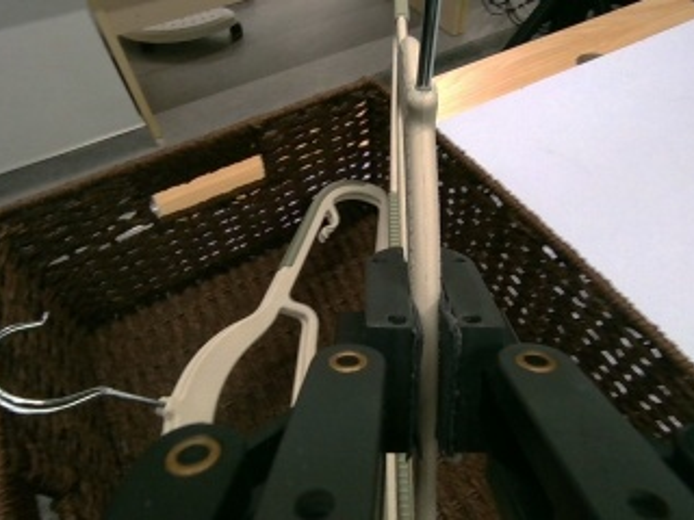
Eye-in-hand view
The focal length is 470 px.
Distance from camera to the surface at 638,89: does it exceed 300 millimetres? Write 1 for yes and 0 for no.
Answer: 1
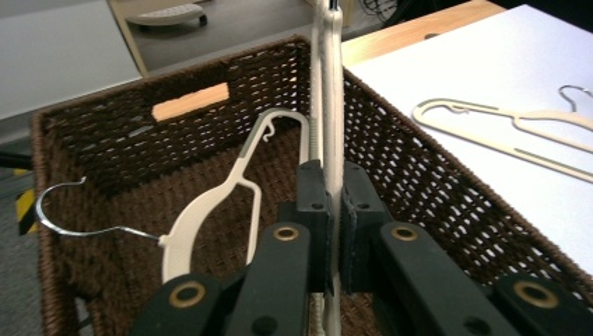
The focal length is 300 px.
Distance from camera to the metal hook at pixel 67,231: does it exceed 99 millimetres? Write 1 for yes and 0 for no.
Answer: 1
